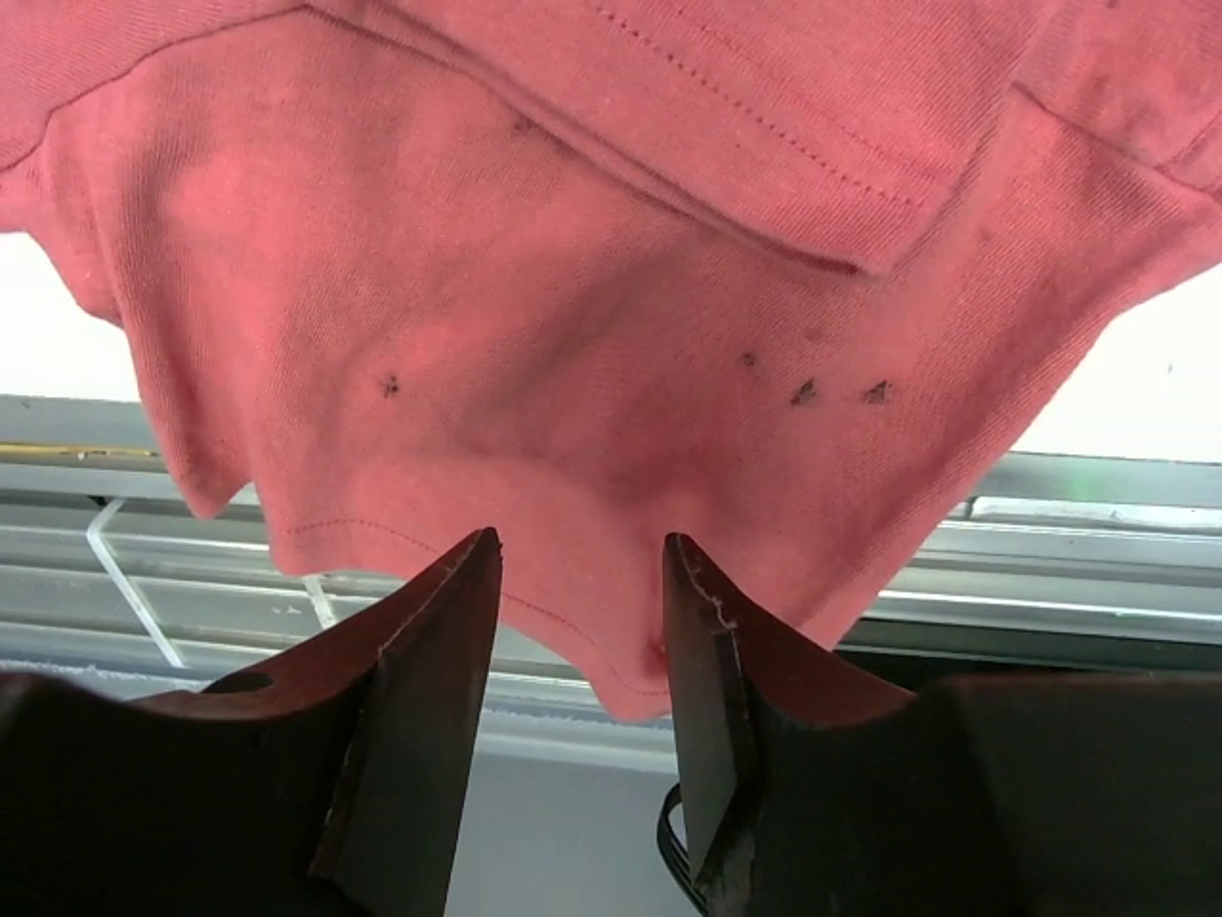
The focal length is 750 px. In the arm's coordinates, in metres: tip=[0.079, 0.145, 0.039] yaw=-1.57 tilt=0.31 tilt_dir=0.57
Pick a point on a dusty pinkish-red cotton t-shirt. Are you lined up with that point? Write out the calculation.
Dusty pinkish-red cotton t-shirt: at (587, 277)
Going straight down, the gripper lands at: (604, 476)
Offset right in the image: about -0.003 m
Offset up in the image: about 0.048 m
Image right, in the arm's axes = (cos(yaw), sin(yaw)) = (cos(-1.57), sin(-1.57)) = (0.001, -1.000)
Image up, in the arm's axes = (-sin(yaw), cos(yaw)) = (1.000, 0.001)
Move = offset right * image right + offset up * image up = -0.003 * (0.001, -1.000) + 0.048 * (1.000, 0.001) = (0.048, 0.003) m
Target = tip + move = (0.079, 0.145) + (0.048, 0.003) = (0.127, 0.148) m
Length of the move = sqrt(0.048^2 + 0.003^2) = 0.048 m
Lined up (within 0.02 m)? 0.048 >= 0.02, so no
